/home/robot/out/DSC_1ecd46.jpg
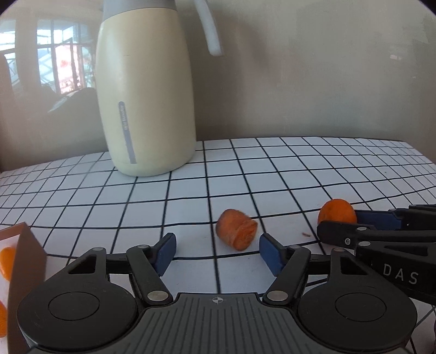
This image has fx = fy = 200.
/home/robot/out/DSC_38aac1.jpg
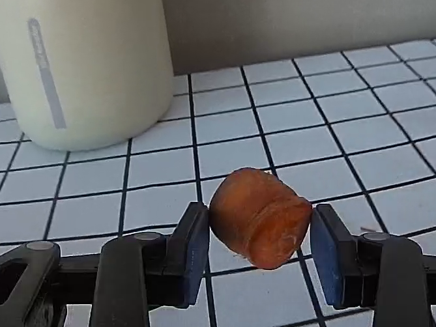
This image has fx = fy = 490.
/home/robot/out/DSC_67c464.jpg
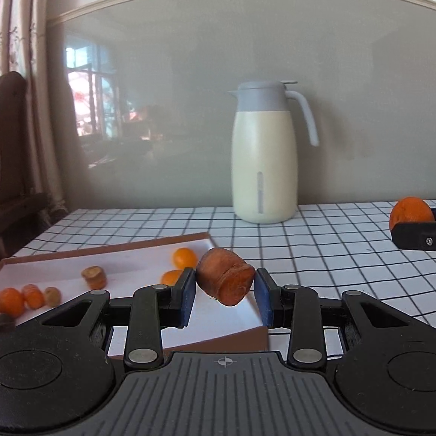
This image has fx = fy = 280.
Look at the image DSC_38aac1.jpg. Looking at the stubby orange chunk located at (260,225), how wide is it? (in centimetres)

3.2 cm, roughly.

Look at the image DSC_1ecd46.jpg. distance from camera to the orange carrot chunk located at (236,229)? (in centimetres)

That's 15.6 cm.

